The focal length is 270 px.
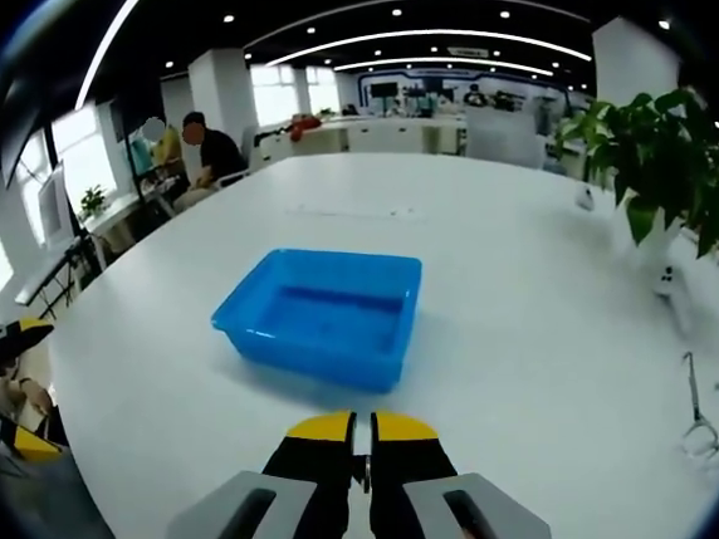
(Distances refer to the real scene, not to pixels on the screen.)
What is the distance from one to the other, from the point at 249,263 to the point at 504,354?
0.356 metres

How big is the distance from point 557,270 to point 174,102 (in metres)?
5.183

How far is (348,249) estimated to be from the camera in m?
0.378

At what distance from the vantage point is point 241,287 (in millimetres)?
245

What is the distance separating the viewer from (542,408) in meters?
0.154

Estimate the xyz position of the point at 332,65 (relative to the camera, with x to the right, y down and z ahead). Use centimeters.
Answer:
(-65.8, -500.0, 507.0)

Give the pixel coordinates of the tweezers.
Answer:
(363,462)

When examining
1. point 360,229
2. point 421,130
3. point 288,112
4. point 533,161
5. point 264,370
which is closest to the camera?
point 264,370

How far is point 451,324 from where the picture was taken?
24.4 centimetres

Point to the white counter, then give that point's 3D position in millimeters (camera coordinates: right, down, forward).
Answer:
(521, 302), at (179, 34, 255)

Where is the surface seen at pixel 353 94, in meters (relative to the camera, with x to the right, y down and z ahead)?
(-0.138, -4.190, 5.362)

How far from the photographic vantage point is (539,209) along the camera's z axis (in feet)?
1.496

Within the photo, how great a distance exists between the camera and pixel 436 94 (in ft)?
14.652

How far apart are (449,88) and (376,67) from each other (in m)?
1.796

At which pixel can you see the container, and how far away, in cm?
[321, 314], 27.1 cm

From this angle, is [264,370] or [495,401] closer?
[495,401]

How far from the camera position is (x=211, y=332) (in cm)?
26.5

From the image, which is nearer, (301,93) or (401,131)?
(401,131)

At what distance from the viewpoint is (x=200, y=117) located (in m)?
1.529

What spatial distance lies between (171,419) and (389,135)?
269.4cm
